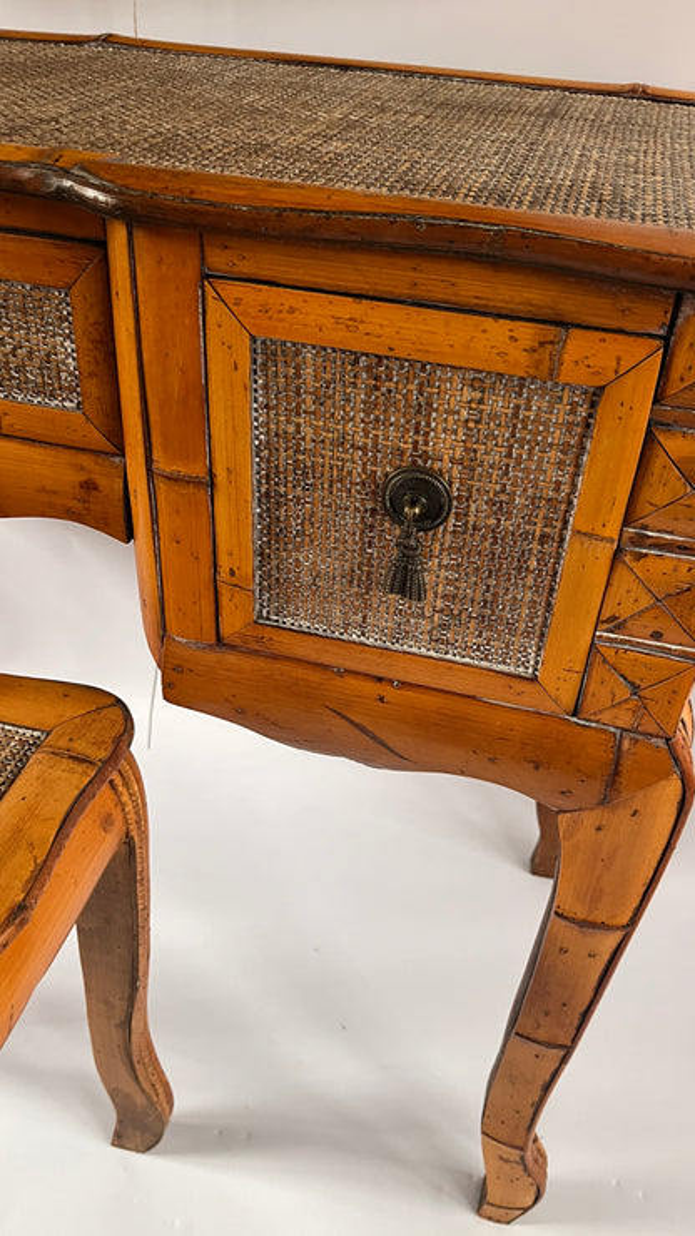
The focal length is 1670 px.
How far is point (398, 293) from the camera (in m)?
0.99
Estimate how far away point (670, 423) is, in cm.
98.5
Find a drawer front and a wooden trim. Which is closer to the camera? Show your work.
Drawer front: pixel (441, 420), depth ~ 102.5 cm
Wooden trim: pixel (408, 727), depth ~ 115.3 cm
Comparison: 102.5 < 115.3
Closer to the camera: drawer front
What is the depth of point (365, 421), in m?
1.04
